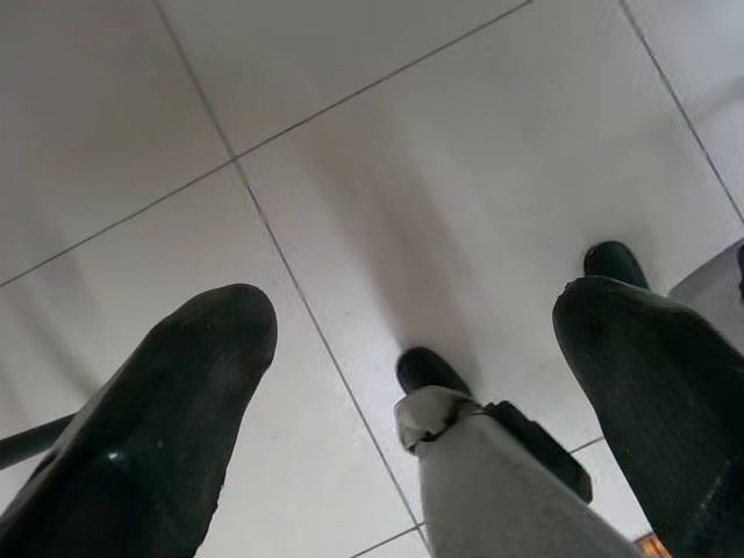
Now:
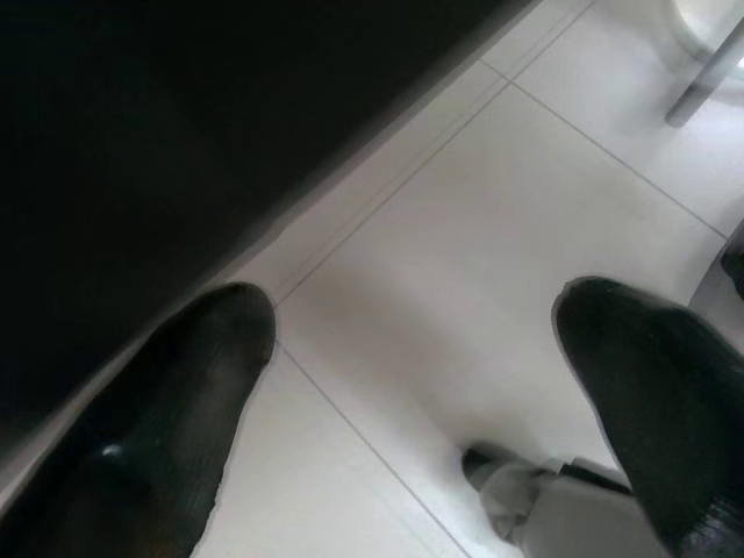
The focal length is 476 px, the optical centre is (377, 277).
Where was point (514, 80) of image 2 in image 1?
out of view
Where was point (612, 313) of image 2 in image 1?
on the gripper
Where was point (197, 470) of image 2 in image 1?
on the gripper
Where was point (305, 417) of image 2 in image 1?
[267, 275]
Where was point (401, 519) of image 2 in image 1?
[329, 399]
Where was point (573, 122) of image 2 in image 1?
[669, 57]
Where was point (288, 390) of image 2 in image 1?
[259, 243]
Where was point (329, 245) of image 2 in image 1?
[348, 104]
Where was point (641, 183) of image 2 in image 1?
[707, 154]
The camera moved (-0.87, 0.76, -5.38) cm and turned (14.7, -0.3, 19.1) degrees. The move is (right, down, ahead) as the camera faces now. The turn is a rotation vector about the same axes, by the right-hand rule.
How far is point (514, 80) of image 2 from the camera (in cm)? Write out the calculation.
Same point in image 1: out of view, so can't triangulate
Depth: about 78.7 cm
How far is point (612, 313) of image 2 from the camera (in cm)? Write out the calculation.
Same point in image 1: it moves with the camera, so can't triangulate
Depth: about 8.2 cm
